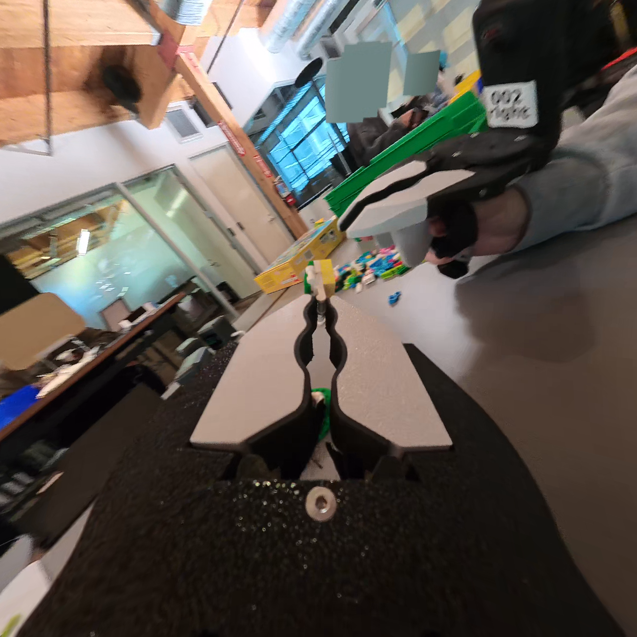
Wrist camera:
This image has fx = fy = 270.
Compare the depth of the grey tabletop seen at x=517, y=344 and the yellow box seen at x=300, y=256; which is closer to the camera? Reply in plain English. Depth-wise, of the grey tabletop seen at x=517, y=344 and the yellow box seen at x=300, y=256, the nearer is the grey tabletop.
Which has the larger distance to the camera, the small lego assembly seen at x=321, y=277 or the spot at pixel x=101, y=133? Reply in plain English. Of the small lego assembly seen at x=321, y=277 and the spot at pixel x=101, y=133, the more remote from the camera is the spot at pixel x=101, y=133.
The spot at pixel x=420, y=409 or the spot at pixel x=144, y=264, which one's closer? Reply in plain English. From the camera's viewpoint, the closer of the spot at pixel x=144, y=264 and the spot at pixel x=420, y=409 is the spot at pixel x=420, y=409.
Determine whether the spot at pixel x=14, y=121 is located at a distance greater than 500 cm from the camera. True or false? False
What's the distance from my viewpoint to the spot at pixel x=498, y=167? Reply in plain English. The distance between the camera and the spot at pixel x=498, y=167 comes out to 18.2 cm.
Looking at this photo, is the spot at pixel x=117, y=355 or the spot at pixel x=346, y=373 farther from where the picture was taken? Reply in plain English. Comparing how far the spot at pixel x=117, y=355 and the spot at pixel x=346, y=373 are from the camera, the farther is the spot at pixel x=117, y=355.
